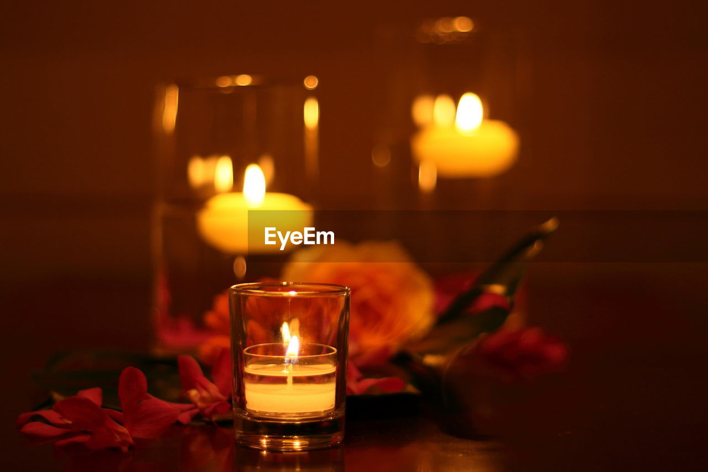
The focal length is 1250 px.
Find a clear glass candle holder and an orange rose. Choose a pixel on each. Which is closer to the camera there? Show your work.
Clear glass candle holder: pixel (290, 364), depth ≈ 53.3 cm
Orange rose: pixel (371, 292), depth ≈ 65.1 cm
Comparison: 53.3 < 65.1
Closer: clear glass candle holder
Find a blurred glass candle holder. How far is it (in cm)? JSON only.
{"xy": [222, 191], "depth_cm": 69.7}
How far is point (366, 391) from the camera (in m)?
0.576
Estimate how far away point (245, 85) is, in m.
0.715
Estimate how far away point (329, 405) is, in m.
0.532
